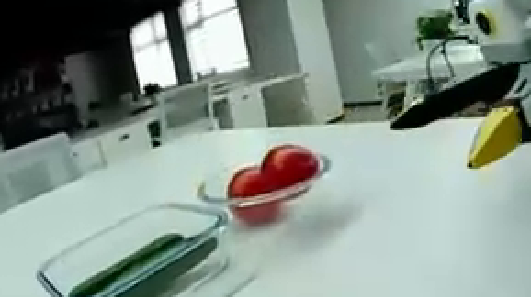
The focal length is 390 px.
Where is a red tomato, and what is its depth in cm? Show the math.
Location: (291, 164)
Edges: (264, 172), (315, 156)
Size in pixels = √((315 − 264)² + (172 − 156)²) = 53 px
Actual size ≈ 6.3 cm
Depth = focal length × actual size / size in pixels = 390 × 6.3 / 53 = 46.4 cm
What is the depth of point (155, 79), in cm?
436.6
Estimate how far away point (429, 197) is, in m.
0.461
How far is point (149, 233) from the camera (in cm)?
43.0
